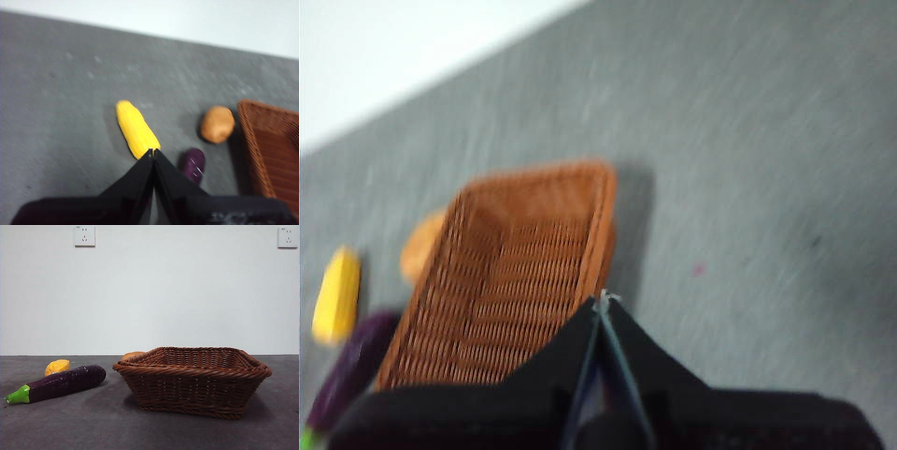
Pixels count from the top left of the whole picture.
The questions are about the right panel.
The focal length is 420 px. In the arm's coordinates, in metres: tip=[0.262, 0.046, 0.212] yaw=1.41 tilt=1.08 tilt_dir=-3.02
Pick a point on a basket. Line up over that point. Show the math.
Basket: at (524, 272)
Where the gripper would land: (741, 426)
Offset right in the image ≈ -0.170 m
Offset up in the image ≈ 0.142 m
Image right, in the arm's axes = (cos(yaw), sin(yaw)) = (cos(1.41), sin(1.41)) = (0.160, 0.987)
Image up, in the arm's axes = (-sin(yaw), cos(yaw)) = (-0.987, 0.160)
Move = offset right × image right + offset up × image up = -0.170 × (0.160, 0.987) + 0.142 × (-0.987, 0.160) = (-0.167, -0.145) m
Goal = tip + move = (0.262, 0.046) + (-0.167, -0.145) = (0.095, -0.099) m
Distance to move = √((-0.167)² + (-0.145)²) = 0.221 m
Lined up already (within 0.02 m)? 0.221 ≥ 0.02, so no
